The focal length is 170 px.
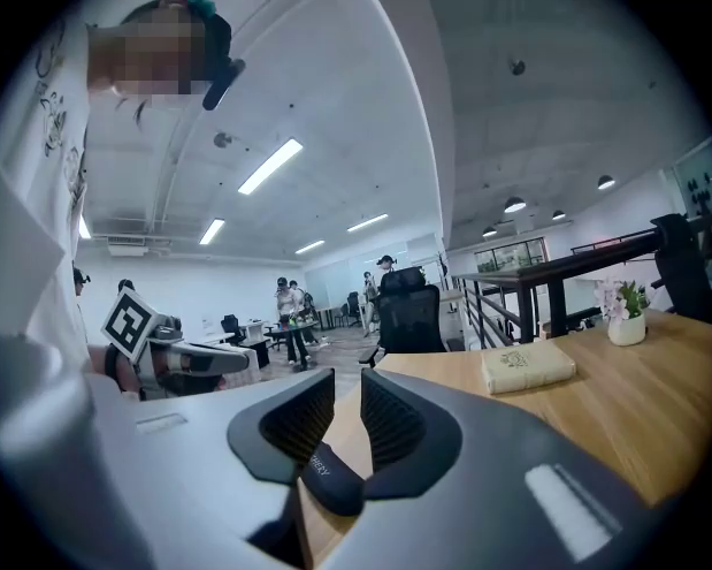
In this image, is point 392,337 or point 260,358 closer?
point 392,337

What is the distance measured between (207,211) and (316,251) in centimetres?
383.5

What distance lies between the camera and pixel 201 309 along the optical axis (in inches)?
147.52

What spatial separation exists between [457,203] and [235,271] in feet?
24.339

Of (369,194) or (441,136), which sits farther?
(369,194)

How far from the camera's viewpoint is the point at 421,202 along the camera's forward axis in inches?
194.01

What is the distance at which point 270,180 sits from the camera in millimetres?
3020

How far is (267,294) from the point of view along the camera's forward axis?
5732mm

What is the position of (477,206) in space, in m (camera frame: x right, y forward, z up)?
(4.071, 4.799, 2.595)

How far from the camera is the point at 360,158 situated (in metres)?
3.030

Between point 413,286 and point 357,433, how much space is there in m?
1.147

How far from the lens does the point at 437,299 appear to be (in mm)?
1252

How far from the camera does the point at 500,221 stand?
5.299 meters

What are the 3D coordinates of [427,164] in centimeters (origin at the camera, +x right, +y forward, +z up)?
(164.8, 333.7, 276.7)

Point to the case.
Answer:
(330, 477)

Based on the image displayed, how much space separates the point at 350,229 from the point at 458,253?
416.5cm

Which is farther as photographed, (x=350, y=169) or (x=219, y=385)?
(x=350, y=169)

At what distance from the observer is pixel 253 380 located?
4.169 feet
